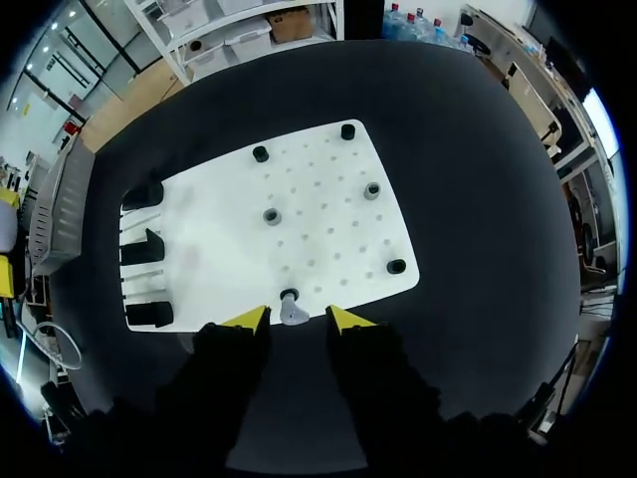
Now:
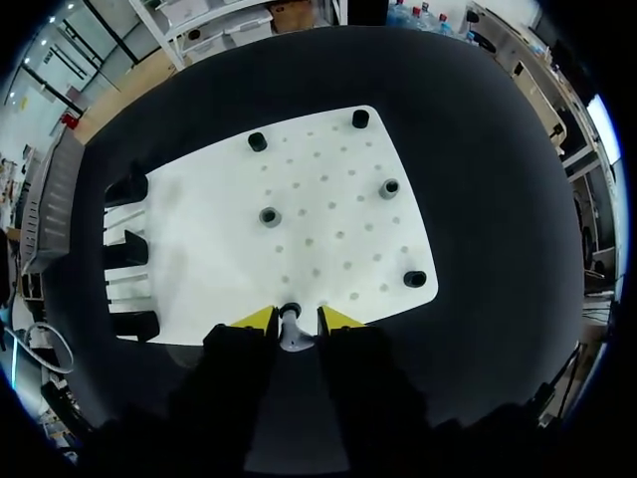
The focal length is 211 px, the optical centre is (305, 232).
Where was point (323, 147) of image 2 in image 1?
[317, 157]
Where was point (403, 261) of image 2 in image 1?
[386, 252]
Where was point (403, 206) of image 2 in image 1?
[385, 205]
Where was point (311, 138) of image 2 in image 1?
[306, 150]
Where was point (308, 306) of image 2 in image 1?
[305, 290]
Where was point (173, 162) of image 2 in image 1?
[186, 171]
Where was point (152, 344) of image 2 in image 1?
[164, 333]
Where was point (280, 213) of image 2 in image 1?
[280, 213]
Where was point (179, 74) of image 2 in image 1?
[187, 89]
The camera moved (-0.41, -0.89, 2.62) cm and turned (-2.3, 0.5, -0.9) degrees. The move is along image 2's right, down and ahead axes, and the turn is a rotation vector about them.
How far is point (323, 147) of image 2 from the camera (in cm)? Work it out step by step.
Same point in image 1: (317, 157)
Lens distortion: small
Without the rotation = (317, 157) rotated by (2.3, -0.5, 0.9) degrees = (317, 148)
Disparity in x = 317 − 323 = -6 px, too small to triangulate
Depth by eye ≈ 14.3 cm
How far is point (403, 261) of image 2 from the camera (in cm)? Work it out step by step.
Same point in image 1: (386, 252)
Lens distortion: too large to triangulate
Depth by eye ≈ 12.4 cm
